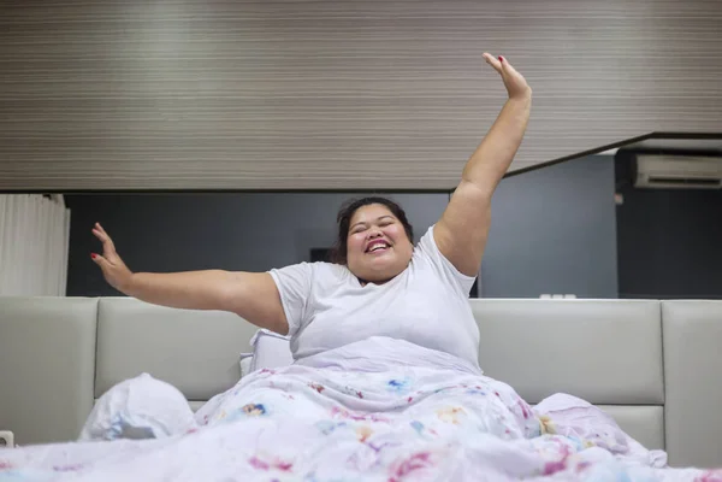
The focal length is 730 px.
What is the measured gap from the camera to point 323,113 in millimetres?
2641

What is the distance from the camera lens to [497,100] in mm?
2619

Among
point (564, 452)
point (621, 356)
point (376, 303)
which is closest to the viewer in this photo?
point (564, 452)

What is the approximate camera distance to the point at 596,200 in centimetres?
264

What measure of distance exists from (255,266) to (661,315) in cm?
138

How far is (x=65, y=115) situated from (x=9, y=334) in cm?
81

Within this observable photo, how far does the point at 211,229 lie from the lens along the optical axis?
2.58 metres

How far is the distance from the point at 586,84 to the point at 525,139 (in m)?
0.30

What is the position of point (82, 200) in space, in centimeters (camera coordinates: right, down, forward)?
(-101, -15, 263)

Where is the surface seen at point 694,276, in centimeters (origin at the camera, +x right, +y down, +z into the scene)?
(121, 13, 263)

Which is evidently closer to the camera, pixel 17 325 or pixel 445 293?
pixel 445 293

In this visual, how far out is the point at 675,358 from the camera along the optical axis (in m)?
2.38

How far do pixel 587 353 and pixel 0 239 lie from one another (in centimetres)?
205

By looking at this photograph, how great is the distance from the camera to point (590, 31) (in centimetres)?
263

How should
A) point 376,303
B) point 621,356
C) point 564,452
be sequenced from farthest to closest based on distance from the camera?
1. point 621,356
2. point 376,303
3. point 564,452

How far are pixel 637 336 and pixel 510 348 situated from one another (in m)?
0.42

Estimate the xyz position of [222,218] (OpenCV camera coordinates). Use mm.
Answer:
(-494, -79, 2590)

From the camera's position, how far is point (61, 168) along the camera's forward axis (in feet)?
8.65

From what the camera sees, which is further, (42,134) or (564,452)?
(42,134)

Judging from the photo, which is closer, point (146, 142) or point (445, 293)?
point (445, 293)

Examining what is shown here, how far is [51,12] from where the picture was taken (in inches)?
106

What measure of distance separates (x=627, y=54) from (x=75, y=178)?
2035 mm

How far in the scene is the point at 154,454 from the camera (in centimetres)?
96
